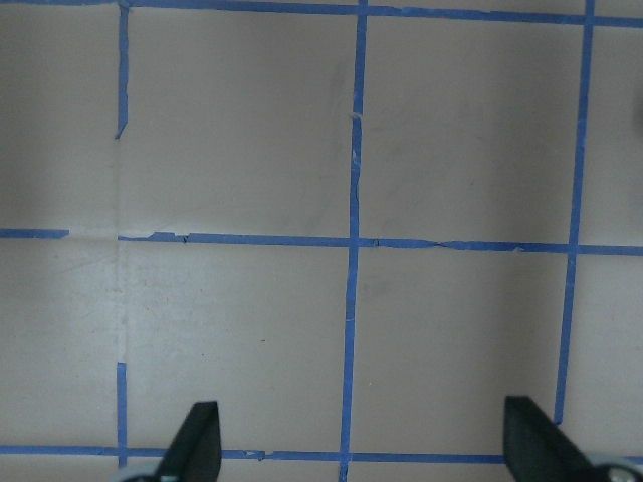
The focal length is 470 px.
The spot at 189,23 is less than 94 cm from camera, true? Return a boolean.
true
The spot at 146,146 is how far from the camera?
Its depth is about 48.8 cm.
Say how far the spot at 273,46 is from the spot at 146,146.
Best guess: 16.8 cm.
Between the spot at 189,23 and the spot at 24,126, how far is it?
About 20.2 cm.
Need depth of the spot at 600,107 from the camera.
It's about 49.4 cm away.
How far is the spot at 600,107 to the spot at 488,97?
12.0 cm
